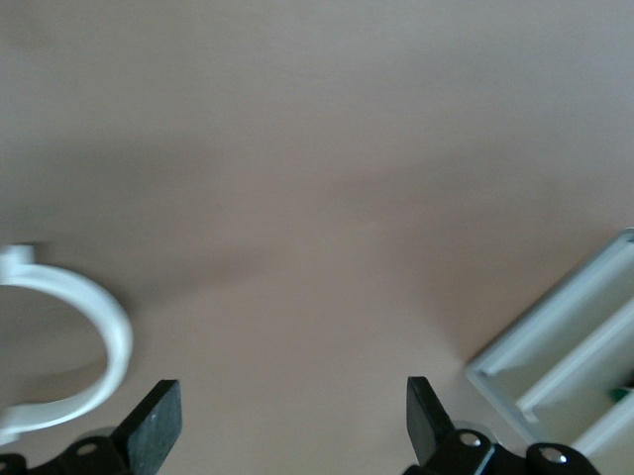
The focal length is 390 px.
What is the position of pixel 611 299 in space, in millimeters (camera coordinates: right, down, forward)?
(369, 73, 481)

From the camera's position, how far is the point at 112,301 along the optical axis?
0.351m

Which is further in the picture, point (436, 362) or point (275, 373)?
point (436, 362)

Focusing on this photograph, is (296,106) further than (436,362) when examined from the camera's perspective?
No

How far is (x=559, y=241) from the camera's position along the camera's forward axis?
0.465 meters

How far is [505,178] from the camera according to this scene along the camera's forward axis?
1.348ft

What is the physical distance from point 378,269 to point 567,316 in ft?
0.867

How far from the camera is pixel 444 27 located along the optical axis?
1.099 ft

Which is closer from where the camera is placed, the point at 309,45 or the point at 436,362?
the point at 309,45

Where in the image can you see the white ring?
(69, 346)

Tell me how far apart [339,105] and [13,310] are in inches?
13.36

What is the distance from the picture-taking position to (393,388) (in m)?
0.490

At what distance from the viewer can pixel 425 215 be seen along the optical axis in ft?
1.323

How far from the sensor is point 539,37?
1.182 feet

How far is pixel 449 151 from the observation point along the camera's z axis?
38.2 cm

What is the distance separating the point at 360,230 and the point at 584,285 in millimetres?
311

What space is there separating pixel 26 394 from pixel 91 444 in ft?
1.165

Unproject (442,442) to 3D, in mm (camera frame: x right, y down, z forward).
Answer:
(35, 57, 109)
